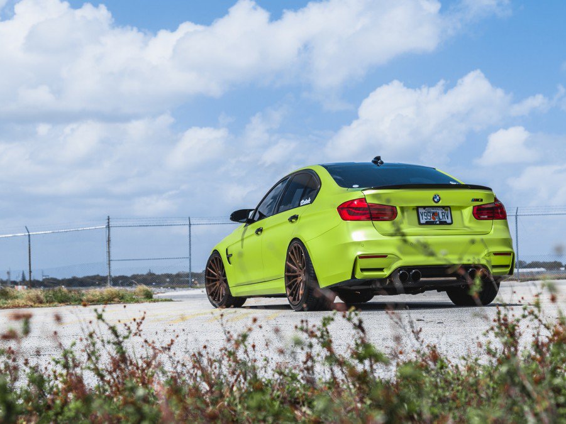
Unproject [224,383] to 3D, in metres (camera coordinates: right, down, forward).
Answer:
(-0.25, 0.73, 3.14)

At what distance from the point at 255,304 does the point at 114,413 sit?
7.91 meters

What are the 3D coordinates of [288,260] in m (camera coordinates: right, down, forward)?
(0.06, 0.51, 7.85)

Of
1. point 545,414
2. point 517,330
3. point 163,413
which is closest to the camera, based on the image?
point 545,414

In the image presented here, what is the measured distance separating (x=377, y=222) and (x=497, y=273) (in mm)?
1335

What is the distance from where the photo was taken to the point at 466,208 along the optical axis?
7192 millimetres

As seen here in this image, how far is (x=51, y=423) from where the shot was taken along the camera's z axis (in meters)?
2.68

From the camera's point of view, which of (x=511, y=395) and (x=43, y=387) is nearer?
(x=511, y=395)

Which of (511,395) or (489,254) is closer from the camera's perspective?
(511,395)

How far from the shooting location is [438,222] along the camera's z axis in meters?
7.05

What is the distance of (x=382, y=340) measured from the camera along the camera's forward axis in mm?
5032

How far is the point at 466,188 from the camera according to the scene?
23.8 ft

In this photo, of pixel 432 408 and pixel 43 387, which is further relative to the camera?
pixel 43 387

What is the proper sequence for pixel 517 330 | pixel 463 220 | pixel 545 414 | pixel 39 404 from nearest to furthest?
1. pixel 545 414
2. pixel 39 404
3. pixel 517 330
4. pixel 463 220

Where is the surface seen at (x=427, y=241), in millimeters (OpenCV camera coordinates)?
(1308, 267, 6690)

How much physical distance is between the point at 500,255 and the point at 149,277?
1791 cm

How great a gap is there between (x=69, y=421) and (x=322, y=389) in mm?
949

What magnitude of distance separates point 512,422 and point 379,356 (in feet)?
1.39

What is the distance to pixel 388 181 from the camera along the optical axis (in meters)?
7.65

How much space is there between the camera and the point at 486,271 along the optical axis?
21.6 feet

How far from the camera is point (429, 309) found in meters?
7.72

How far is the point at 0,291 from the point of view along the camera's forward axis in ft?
57.8

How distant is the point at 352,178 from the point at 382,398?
578cm
